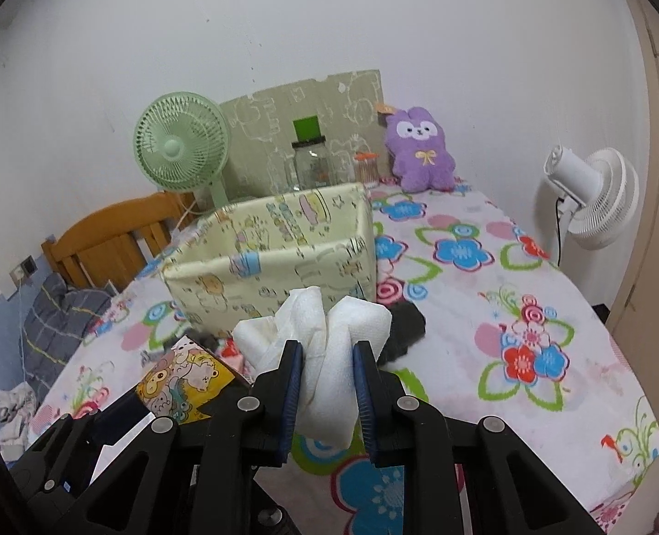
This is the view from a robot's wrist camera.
Question: I want to know how far the spot at (445, 283) is from the camera. (Unit: millimeters) Leave out the unit.
Answer: 295

Question: I'd like the distance from the camera to the spot at (398, 159). (Unit: millimeters) Leave out the unit.
Answer: 557

Question: The spot at (292, 167) or the spot at (491, 411), which one's closer?
Answer: spot at (491, 411)

Question: Which lies at the greater depth: the spot at (508, 155) or the spot at (149, 284)?
Answer: spot at (508, 155)

